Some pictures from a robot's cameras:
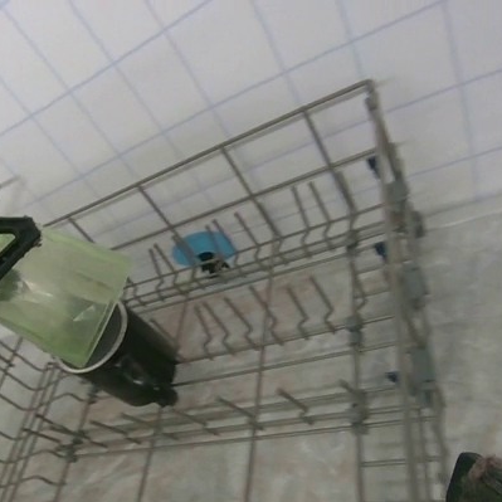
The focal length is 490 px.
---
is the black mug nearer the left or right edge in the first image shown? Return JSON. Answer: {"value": "left"}
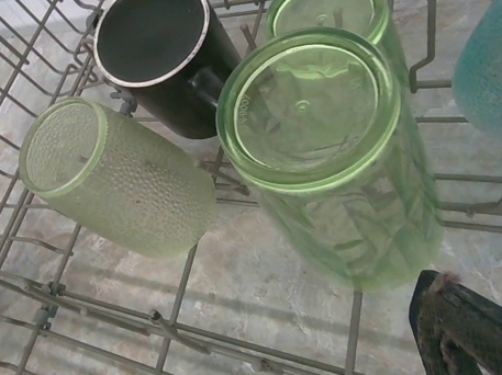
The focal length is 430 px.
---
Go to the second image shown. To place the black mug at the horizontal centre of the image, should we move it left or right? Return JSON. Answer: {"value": "right"}
